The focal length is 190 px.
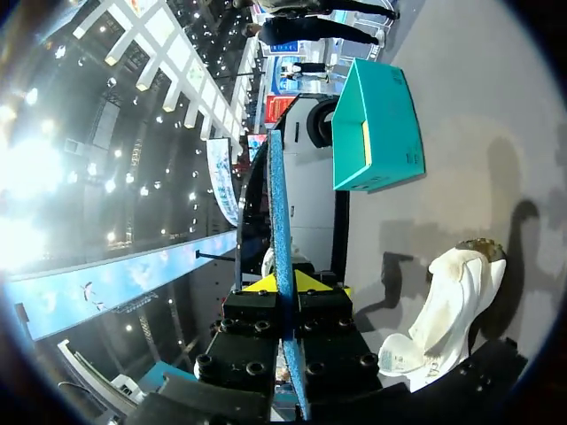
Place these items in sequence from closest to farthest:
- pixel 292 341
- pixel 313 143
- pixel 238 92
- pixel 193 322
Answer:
pixel 292 341, pixel 313 143, pixel 193 322, pixel 238 92

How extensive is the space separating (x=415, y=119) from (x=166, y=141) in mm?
6832

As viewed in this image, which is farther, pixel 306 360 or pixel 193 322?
pixel 193 322

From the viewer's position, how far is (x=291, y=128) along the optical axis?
8.769 feet

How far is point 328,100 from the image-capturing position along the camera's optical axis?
2679 mm

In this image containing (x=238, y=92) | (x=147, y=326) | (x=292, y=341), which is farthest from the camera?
(x=238, y=92)

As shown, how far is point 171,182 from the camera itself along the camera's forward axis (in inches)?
222.45

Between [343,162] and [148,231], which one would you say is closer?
[343,162]

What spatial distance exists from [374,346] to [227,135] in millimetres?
8037

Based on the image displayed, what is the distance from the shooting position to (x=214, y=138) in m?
6.881

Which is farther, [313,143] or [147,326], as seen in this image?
[147,326]

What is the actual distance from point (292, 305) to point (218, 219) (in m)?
7.925

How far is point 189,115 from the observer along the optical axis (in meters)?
5.795

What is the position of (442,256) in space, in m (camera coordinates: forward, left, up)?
(0.162, -0.186, -0.063)

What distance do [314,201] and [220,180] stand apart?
5.338 meters

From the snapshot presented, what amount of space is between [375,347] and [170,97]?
726.9 cm

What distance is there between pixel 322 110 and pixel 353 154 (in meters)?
2.350

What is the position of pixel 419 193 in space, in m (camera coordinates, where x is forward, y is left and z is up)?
(0.349, -0.298, 0.024)

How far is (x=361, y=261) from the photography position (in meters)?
0.716

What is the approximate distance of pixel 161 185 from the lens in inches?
208.02

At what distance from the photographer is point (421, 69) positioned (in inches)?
10.21

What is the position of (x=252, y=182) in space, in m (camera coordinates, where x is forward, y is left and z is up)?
(2.728, 0.523, 0.314)

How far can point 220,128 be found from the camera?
7095mm
